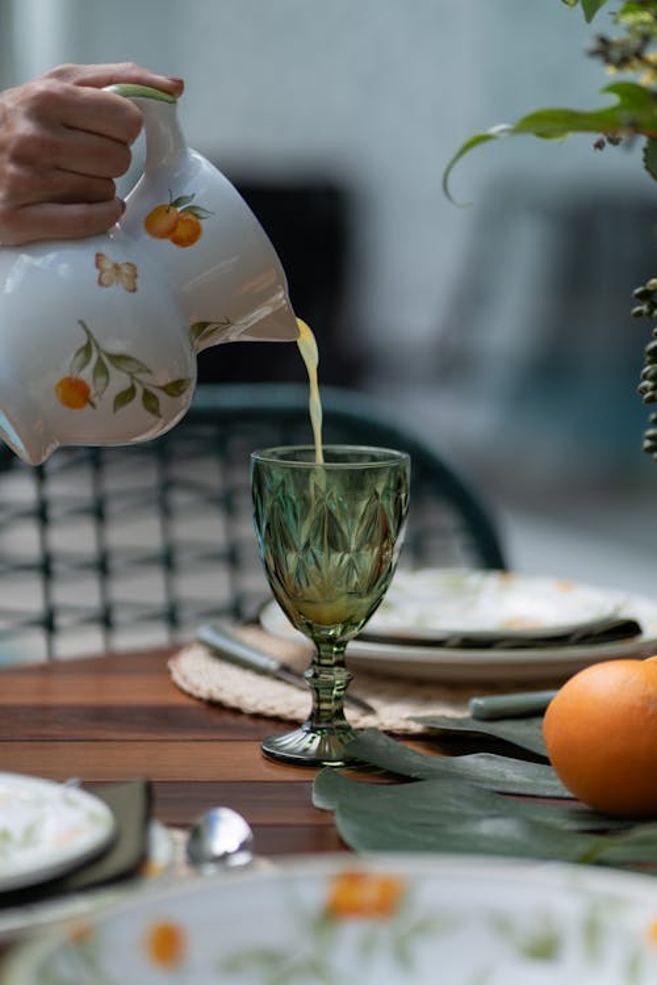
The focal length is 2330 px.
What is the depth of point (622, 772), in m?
1.11
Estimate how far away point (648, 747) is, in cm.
111.0
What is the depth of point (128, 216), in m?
1.21
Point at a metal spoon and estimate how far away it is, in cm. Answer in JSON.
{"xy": [220, 841], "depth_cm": 104.9}
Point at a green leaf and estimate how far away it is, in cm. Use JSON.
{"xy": [455, 803], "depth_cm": 111.9}
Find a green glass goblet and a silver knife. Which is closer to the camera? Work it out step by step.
Green glass goblet: pixel (327, 566), depth ≈ 122.5 cm
Silver knife: pixel (260, 661), depth ≈ 142.4 cm
Depths: 122.5 < 142.4
Closer to the camera: green glass goblet
